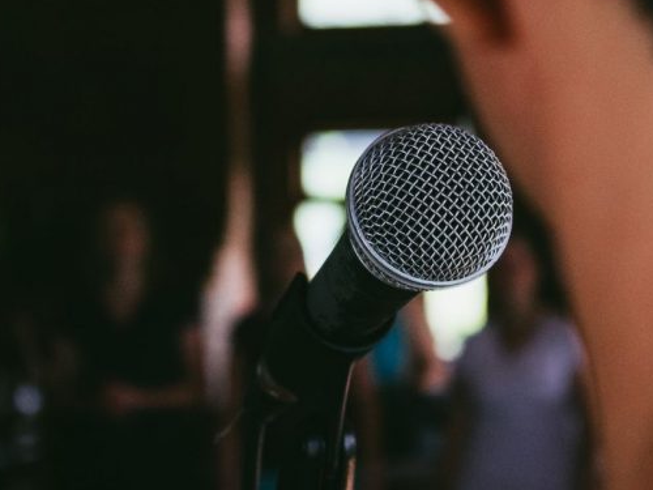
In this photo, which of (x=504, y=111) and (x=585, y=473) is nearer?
(x=504, y=111)

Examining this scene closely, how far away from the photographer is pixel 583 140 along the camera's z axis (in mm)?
472

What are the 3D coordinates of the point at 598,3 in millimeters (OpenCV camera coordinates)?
(90, -80, 443)

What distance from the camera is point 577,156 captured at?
48 cm

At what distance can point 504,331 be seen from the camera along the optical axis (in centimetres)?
352

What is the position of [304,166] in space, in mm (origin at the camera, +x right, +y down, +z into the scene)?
(-158, -575, 9817)

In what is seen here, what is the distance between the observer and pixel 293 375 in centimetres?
79

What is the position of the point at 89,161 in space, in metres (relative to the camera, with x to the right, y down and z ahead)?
(-1.44, -0.51, 8.09)

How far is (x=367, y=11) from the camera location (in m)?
9.71

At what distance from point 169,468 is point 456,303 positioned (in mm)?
6342

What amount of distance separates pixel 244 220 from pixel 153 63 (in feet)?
3.86

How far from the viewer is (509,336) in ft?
11.5

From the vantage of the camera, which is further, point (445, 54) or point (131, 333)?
point (445, 54)

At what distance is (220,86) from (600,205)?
789cm

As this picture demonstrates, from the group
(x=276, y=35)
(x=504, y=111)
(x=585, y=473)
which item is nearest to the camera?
(x=504, y=111)

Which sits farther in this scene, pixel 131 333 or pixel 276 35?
pixel 276 35

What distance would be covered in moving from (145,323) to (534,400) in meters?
1.08

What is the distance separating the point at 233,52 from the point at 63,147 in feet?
4.07

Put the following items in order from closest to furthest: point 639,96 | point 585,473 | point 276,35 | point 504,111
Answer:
point 639,96 < point 504,111 < point 585,473 < point 276,35

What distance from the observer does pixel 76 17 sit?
8.15m

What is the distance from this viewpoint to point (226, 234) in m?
8.01

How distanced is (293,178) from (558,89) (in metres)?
9.28

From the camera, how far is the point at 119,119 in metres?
8.05
